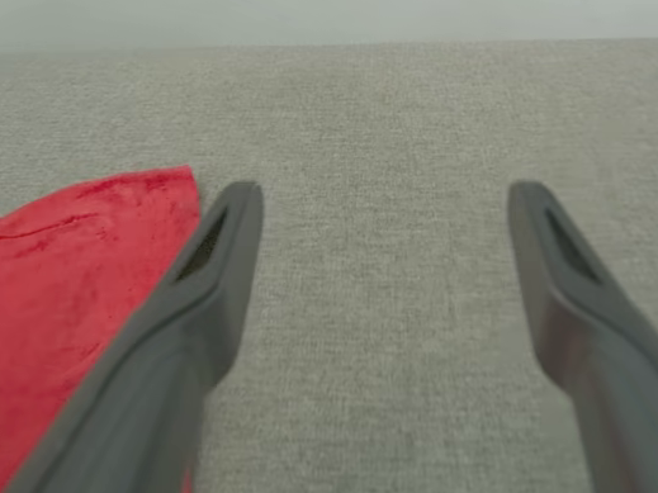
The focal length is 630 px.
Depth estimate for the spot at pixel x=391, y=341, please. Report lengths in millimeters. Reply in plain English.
The spot at pixel x=391, y=341 sits 189 mm from the camera.

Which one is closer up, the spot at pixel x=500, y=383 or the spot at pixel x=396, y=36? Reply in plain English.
Out of the spot at pixel x=500, y=383 and the spot at pixel x=396, y=36, closest to the camera is the spot at pixel x=500, y=383.

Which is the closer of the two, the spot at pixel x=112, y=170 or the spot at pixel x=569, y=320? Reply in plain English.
Comparing the spot at pixel x=112, y=170 with the spot at pixel x=569, y=320, the nearer to the camera is the spot at pixel x=569, y=320.

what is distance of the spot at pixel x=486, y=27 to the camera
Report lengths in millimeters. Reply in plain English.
The camera's distance to the spot at pixel x=486, y=27 comes out to 521 mm.

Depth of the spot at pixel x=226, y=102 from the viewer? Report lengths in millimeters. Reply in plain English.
The spot at pixel x=226, y=102 has a depth from the camera of 314 mm.

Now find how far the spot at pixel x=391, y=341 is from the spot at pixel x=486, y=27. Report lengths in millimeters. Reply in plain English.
Measured point to point, the spot at pixel x=486, y=27 and the spot at pixel x=391, y=341 are 418 mm apart.

